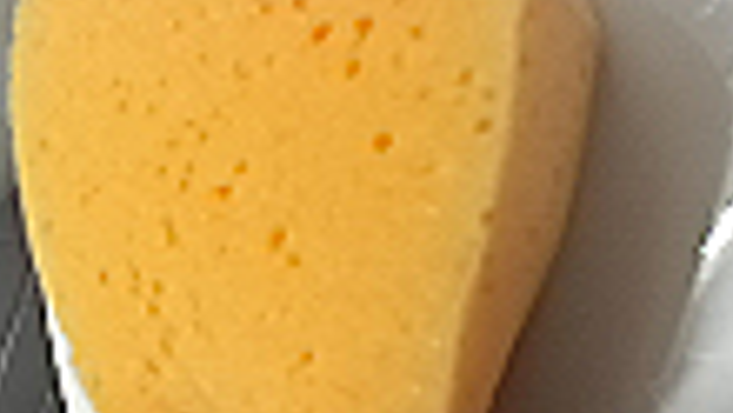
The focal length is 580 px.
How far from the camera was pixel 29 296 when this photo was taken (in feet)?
2.099

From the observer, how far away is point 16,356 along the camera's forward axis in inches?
26.33

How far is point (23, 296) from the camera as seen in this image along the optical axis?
63.8cm

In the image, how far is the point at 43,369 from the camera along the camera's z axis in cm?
70.3

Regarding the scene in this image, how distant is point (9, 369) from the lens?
670 mm
